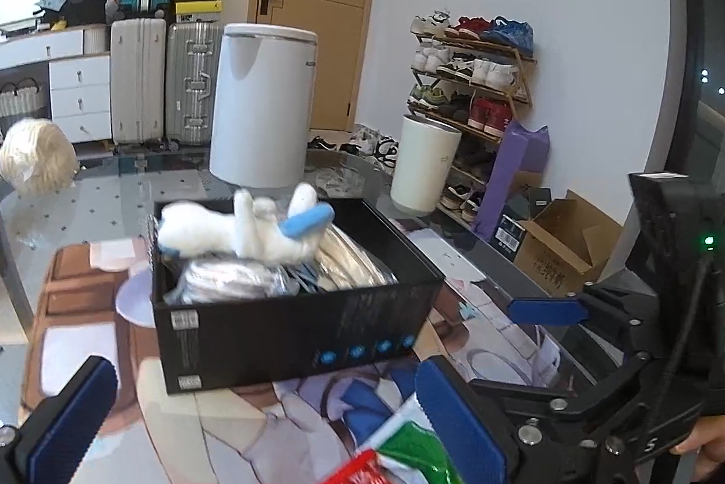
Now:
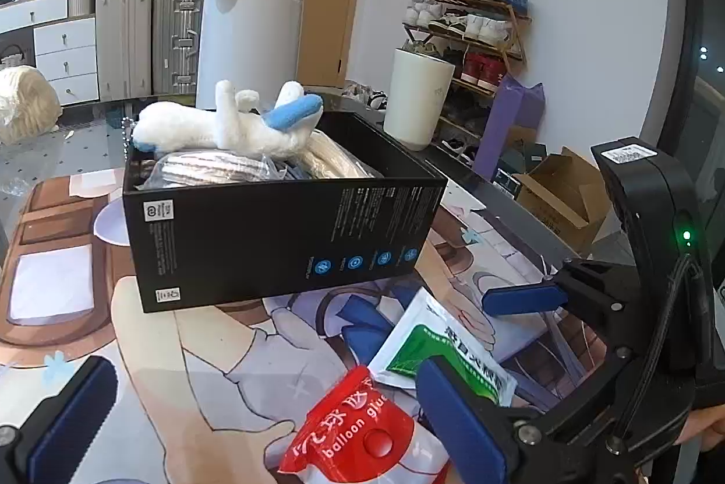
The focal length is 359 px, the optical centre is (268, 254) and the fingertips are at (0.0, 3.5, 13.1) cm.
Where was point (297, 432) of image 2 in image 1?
out of view
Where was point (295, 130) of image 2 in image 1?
[307, 238]
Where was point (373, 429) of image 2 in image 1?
out of view
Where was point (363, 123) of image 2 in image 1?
[370, 211]
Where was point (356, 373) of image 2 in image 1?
[362, 456]
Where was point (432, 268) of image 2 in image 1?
[429, 348]
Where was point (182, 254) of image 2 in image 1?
[204, 352]
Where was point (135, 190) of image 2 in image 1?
[164, 302]
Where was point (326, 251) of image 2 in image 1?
[331, 345]
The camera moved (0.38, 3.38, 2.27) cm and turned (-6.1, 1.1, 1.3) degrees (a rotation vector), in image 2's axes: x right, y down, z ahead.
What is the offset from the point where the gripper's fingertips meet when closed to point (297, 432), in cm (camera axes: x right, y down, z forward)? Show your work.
In image 1: out of view, so can't triangulate
Depth by eye ≈ 13.0 cm
Right of the camera ≈ 1.2 cm
Down from the camera ≈ 7.1 cm
Offset = (right, down, depth) - fingertips = (1.2, 7.1, 13.0) - (0.0, 3.5, 13.1) = (1.2, 3.6, -0.1) cm
If I closed now, would that point be between the fingertips? no
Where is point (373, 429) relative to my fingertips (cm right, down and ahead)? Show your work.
In image 1: out of view, so can't triangulate
Depth by eye ≈ 12.2 cm
Right of the camera ≈ 4.1 cm
Down from the camera ≈ 6.7 cm
Offset = (right, down, depth) - fingertips = (4.1, 6.7, 12.2) - (0.0, 3.5, 13.1) = (4.1, 3.2, -0.9) cm
If I closed now, would that point be between the fingertips? no
